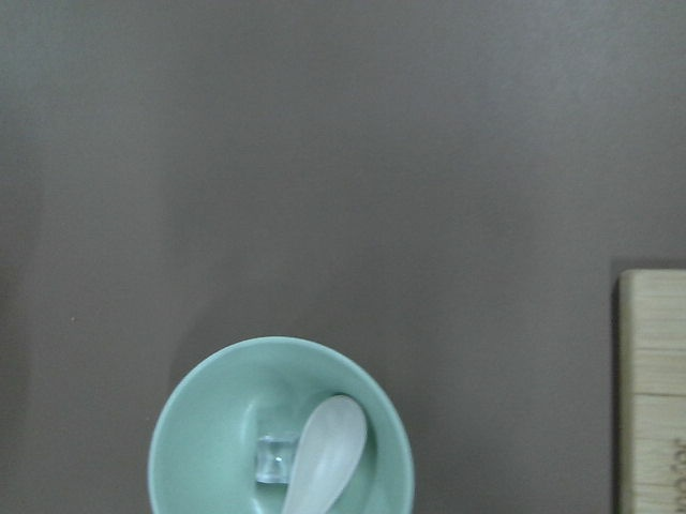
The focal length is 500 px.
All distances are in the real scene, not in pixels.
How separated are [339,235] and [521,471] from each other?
0.170 metres

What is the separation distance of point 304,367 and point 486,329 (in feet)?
0.347

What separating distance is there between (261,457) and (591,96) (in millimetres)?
286

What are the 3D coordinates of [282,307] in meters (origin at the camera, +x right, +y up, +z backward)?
(-0.038, -0.033, -0.307)

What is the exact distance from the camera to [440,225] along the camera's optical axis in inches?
11.62

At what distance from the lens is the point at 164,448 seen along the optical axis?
0.258m

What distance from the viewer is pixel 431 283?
29.3 cm

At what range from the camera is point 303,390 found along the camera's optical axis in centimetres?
29.0

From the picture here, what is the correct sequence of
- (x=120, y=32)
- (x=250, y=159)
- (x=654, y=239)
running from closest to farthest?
(x=654, y=239), (x=250, y=159), (x=120, y=32)

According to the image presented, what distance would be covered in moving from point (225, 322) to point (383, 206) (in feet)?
0.404

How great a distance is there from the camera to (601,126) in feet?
0.933

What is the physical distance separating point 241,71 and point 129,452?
0.257m

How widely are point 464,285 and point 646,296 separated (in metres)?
0.093

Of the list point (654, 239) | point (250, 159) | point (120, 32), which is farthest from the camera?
point (120, 32)

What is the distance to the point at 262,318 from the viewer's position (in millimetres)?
309

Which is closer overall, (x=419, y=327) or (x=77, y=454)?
(x=419, y=327)

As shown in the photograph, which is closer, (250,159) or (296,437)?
(296,437)

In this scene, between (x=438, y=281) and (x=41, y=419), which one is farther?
(x=41, y=419)

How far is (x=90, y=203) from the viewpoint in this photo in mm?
337

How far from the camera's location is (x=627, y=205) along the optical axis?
278 millimetres

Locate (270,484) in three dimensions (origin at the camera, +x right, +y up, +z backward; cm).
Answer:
(-4.3, -13.5, -29.1)

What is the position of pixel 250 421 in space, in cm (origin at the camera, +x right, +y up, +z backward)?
(-5.6, -9.9, -29.5)

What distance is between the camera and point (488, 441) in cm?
28.0
